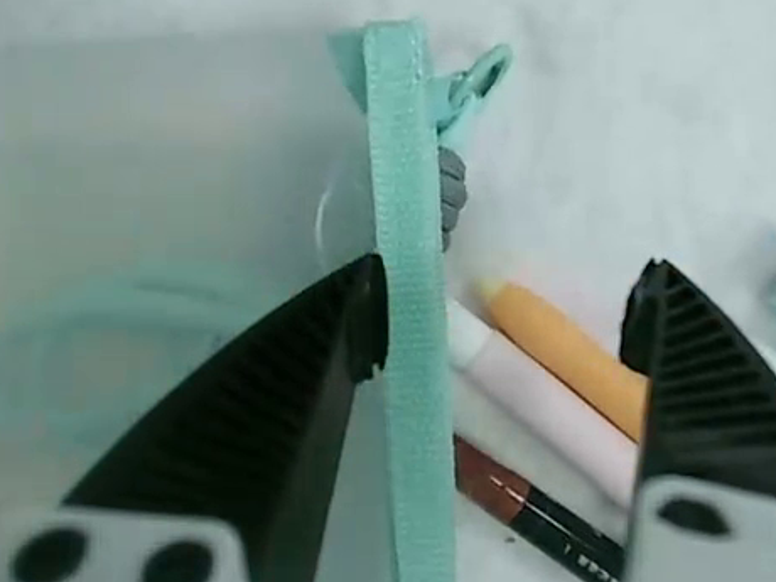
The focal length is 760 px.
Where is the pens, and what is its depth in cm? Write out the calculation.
Location: (555, 348)
Opposite edges: (551, 373), (585, 331)
Apparent size = sqrt((585 - 551)^2 + (373 - 331)^2) = 54 px
True size ≈ 1.2 cm
Distance = focal length * true size / apparent size = 760 * 1.2 / 54 = 16.9 cm
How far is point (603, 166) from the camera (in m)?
0.184
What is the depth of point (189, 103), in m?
0.195
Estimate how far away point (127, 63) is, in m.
0.198
